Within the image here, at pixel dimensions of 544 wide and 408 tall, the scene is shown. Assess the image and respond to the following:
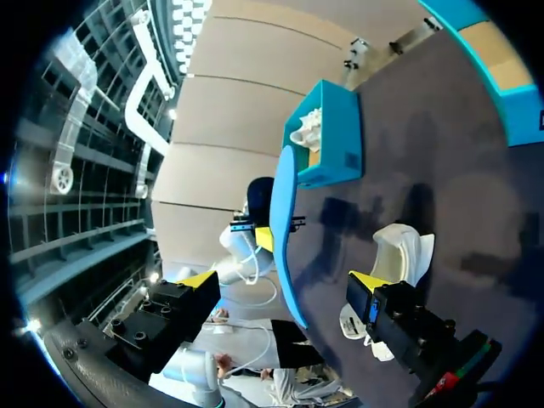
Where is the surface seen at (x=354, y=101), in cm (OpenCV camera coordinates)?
(22.6, -34.7, 47.0)

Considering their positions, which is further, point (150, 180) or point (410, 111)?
point (150, 180)

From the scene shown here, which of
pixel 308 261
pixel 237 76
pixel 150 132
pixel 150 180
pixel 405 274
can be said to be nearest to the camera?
pixel 405 274

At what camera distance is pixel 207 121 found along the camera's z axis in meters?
1.649

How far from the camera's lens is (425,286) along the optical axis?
238 mm

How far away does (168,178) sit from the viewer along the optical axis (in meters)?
1.488

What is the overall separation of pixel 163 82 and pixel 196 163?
543.4 centimetres

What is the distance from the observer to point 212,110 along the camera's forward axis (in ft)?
5.293

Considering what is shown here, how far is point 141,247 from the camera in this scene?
5462 millimetres

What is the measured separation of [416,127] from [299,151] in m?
0.570

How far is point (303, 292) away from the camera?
0.723 m

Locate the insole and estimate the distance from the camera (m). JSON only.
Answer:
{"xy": [283, 230], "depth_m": 0.194}

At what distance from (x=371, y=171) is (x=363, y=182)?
0.142ft

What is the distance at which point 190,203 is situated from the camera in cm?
150.8

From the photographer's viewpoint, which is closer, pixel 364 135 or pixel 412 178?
pixel 412 178

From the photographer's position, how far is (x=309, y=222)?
0.753m

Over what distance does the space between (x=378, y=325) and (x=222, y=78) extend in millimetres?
2171

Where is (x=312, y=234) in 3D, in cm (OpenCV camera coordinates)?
(11.7, 10.2, 72.3)

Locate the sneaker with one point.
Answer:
(399, 256)
